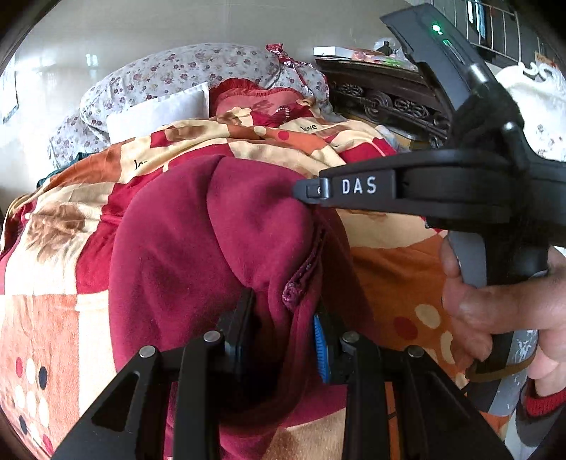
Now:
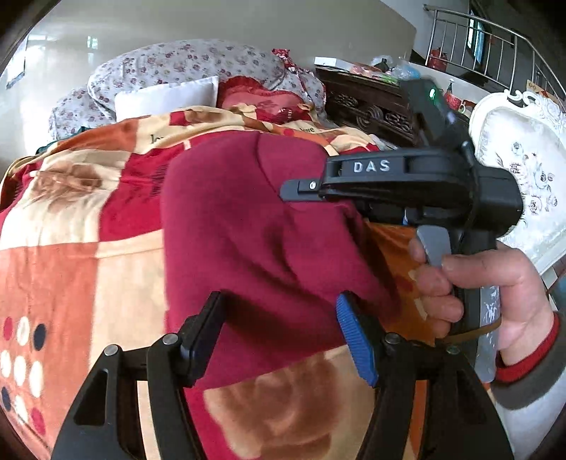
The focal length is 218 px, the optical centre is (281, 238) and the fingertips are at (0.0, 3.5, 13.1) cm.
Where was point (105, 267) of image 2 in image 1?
[84, 320]
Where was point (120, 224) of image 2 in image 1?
[92, 277]
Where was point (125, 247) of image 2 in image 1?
[97, 301]
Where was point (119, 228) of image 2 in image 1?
[91, 281]
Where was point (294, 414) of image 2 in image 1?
out of view
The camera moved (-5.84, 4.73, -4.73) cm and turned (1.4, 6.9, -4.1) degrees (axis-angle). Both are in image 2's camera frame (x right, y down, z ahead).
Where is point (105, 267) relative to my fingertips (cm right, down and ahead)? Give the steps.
Same point in image 1: (84, 320)
Lens distortion: too large to triangulate
Depth ~ 17.0 cm
Right of the camera ~ -18.2 cm
Down from the camera ~ 3.0 cm
Offset = (right, down, depth) - fingertips = (-18.2, 3.0, 17.0) - (0.0, 3.5, 13.1) = (-18.2, -0.5, 3.9) cm
Between the fingers? no
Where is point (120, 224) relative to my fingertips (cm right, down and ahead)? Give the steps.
Same point in image 1: (92, 277)
Lens distortion: too large to triangulate
Depth ~ 19.4 cm
Right of the camera ~ -17.9 cm
Down from the camera ~ -1.6 cm
Offset = (right, down, depth) - fingertips = (-17.9, -1.6, 19.4) - (0.0, 3.5, 13.1) = (-17.9, -5.1, 6.3) cm
Between the fingers? no
